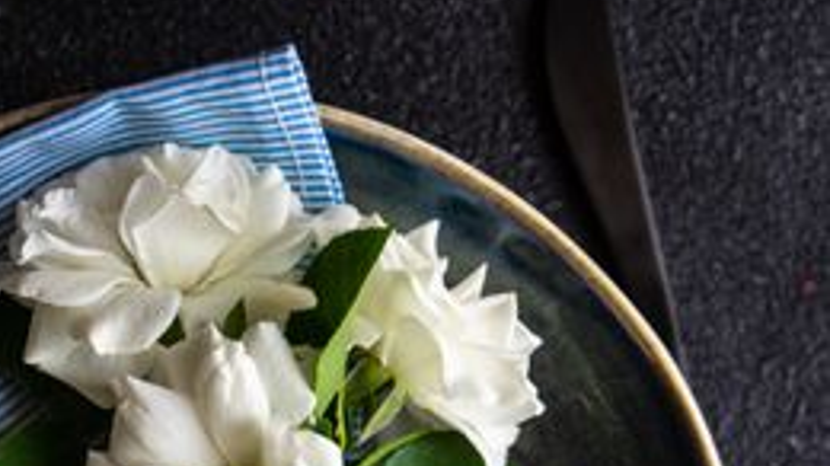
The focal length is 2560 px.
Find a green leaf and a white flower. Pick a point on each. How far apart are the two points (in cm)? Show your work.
Green leaf: pixel (336, 304), depth ≈ 56.8 cm
White flower: pixel (151, 256), depth ≈ 56.1 cm
Difference in the image plane ≈ 4.2 cm
Depth difference = 56.8 − 56.1 = 0.7 cm
Distance = √(difference in the image plane² + depth difference²) = √(4.2² + 0.7²) = 4.3 cm
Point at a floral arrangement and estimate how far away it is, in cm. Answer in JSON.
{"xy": [237, 387], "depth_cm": 54.3}
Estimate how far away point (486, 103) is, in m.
0.69
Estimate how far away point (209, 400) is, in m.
0.55
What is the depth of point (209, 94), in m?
0.61
